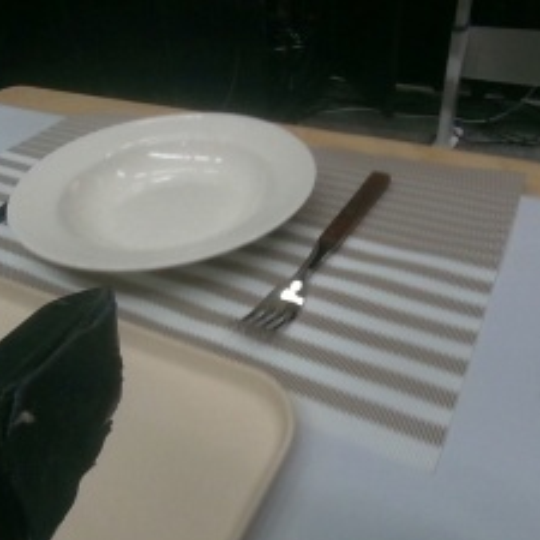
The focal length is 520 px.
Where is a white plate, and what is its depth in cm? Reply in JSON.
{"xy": [162, 190], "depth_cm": 40.6}
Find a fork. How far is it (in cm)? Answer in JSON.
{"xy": [279, 306], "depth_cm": 31.0}
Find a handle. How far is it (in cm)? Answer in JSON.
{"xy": [375, 186], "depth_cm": 39.3}
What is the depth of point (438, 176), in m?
0.417
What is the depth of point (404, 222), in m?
0.370
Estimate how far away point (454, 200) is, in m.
0.387
